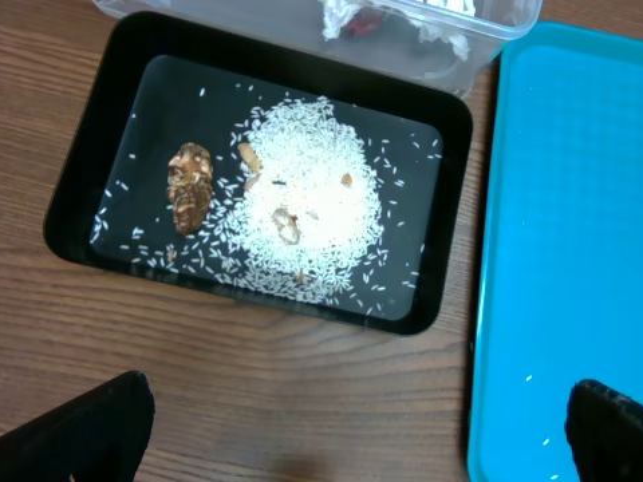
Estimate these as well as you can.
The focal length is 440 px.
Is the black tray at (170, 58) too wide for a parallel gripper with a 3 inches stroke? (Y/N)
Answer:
Y
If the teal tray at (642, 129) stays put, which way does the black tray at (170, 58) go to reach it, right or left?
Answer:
right
